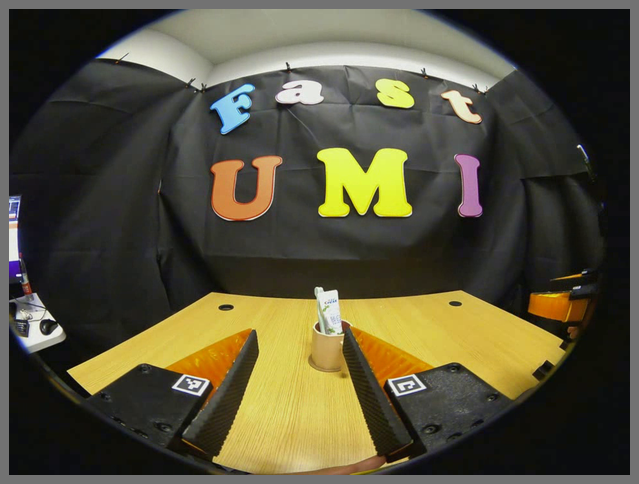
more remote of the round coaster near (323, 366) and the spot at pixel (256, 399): The round coaster near (323, 366).
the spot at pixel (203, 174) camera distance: 70.2 cm.
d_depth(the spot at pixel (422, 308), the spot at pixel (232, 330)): 17.0 cm.
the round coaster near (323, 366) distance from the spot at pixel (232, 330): 26.2 cm.
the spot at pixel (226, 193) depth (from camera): 71.3 cm.
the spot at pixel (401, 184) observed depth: 72.2 cm.
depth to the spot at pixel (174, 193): 64.1 cm.
